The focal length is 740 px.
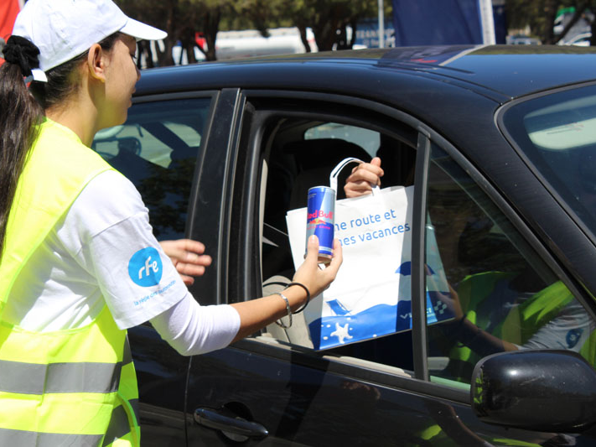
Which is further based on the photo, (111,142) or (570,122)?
(111,142)

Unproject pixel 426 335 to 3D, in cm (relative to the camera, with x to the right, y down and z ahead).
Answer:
(27, 24, 158)

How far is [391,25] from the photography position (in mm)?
34969

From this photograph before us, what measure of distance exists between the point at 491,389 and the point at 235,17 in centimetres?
2808

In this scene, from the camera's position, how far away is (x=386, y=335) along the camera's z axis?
69.6 inches

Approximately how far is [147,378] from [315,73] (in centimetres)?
89

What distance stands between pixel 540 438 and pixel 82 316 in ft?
2.83

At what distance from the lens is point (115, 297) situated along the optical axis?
131cm

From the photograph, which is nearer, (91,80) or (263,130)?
(91,80)

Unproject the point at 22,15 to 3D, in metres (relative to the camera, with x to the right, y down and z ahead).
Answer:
(-0.56, -0.42, 1.48)

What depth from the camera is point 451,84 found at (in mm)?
1664

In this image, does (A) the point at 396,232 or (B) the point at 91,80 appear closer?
(B) the point at 91,80

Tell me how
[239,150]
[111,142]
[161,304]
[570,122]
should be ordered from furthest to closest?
[111,142] → [239,150] → [570,122] → [161,304]

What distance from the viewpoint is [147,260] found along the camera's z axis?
132 cm

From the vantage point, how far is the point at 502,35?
7.71 meters

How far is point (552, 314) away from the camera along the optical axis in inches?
57.5

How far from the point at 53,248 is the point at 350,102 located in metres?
0.79

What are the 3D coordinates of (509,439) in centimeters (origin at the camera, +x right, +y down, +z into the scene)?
(39, 39, 136)

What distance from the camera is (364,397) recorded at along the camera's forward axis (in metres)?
1.57

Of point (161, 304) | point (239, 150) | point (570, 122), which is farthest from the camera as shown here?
point (239, 150)

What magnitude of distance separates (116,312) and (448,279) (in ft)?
2.41

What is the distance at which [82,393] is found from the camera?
1.37 meters

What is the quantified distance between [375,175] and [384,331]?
0.43 meters
